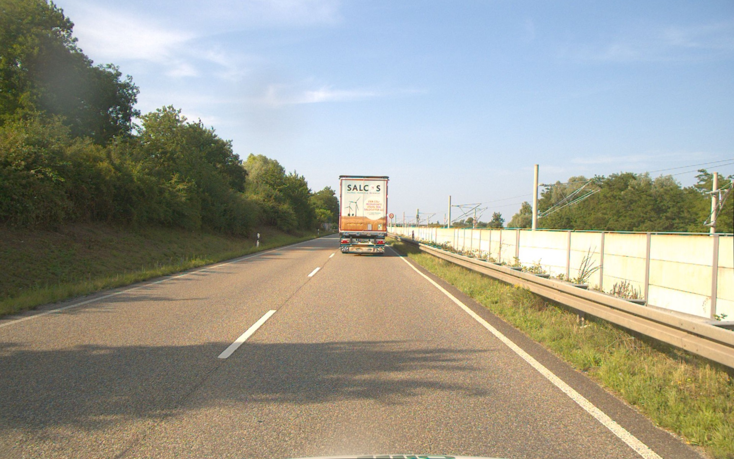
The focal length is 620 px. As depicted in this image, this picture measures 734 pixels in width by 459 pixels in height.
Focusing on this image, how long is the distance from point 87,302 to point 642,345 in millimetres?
10077

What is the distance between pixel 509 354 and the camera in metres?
7.76

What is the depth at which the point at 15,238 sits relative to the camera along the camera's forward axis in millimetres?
19173

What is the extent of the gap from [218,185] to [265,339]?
38.9m

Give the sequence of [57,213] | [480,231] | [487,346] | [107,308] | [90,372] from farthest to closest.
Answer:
[480,231], [57,213], [107,308], [487,346], [90,372]

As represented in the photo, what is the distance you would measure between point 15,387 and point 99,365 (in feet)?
3.30

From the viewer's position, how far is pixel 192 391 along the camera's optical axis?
19.0 ft

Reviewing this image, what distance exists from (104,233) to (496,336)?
843 inches

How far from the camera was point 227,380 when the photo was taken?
6263mm

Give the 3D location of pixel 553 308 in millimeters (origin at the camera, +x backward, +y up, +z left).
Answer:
(-11266, -1429, -3299)

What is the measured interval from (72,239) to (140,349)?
16.5 m

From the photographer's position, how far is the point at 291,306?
478 inches

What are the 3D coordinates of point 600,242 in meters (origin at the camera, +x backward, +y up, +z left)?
(-31.59, -0.82, -11.63)

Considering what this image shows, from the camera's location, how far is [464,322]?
10271mm

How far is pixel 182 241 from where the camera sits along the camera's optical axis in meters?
32.8

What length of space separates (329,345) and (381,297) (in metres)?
5.56

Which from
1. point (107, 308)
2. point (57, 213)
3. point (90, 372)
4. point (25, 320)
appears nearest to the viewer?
point (90, 372)

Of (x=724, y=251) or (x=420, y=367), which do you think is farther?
(x=724, y=251)

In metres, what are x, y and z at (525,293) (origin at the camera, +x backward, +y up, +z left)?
(-11.75, -1.22, -2.90)

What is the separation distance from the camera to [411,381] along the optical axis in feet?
20.8

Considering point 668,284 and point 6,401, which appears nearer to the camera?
point 6,401

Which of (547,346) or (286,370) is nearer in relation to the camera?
(286,370)

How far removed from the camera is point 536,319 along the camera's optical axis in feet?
32.2
